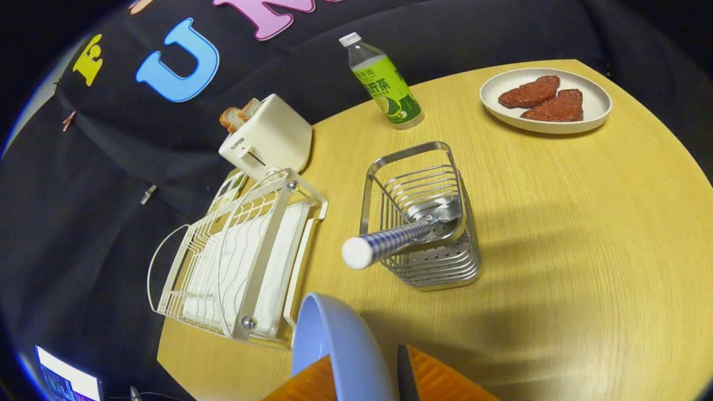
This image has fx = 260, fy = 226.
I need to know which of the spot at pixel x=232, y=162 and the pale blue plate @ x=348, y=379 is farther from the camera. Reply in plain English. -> Checking the spot at pixel x=232, y=162 against the pale blue plate @ x=348, y=379, the farther from the camera turns out to be the spot at pixel x=232, y=162.
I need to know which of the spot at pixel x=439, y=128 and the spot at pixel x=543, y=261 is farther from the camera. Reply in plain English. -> Checking the spot at pixel x=439, y=128 against the spot at pixel x=543, y=261, the farther from the camera turns out to be the spot at pixel x=439, y=128.
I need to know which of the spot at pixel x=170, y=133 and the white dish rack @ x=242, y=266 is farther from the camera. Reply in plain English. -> Checking the spot at pixel x=170, y=133 against the white dish rack @ x=242, y=266, the farther from the camera turns out to be the spot at pixel x=170, y=133.
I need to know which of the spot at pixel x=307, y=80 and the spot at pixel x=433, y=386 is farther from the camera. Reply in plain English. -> Checking the spot at pixel x=307, y=80 against the spot at pixel x=433, y=386, the farther from the camera turns out to be the spot at pixel x=307, y=80.
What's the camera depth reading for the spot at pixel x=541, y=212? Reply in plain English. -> The range from the camera to the spot at pixel x=541, y=212 is 21.1cm.
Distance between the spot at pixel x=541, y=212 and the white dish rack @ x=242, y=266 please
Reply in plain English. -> A string stretched from the spot at pixel x=541, y=212 to the white dish rack @ x=242, y=266 would measure 44.0cm.
